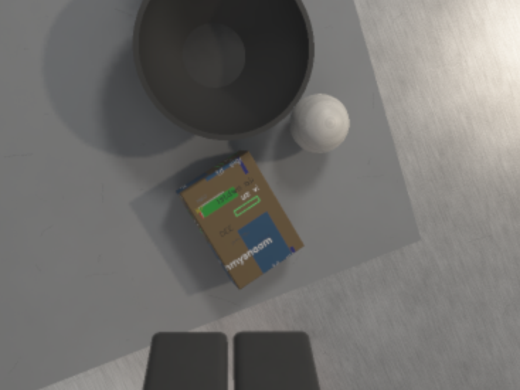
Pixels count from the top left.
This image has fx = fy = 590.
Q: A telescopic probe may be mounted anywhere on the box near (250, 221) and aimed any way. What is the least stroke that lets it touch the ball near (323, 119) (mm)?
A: about 35 mm
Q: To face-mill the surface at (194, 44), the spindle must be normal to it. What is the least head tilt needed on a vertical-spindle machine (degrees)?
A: about 0°
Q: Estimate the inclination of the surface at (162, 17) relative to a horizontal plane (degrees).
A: about 48°
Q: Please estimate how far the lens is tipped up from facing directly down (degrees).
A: about 17°
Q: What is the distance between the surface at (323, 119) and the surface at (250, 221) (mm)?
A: about 88 mm
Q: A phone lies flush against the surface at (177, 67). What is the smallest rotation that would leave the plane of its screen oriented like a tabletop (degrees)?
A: about 40°
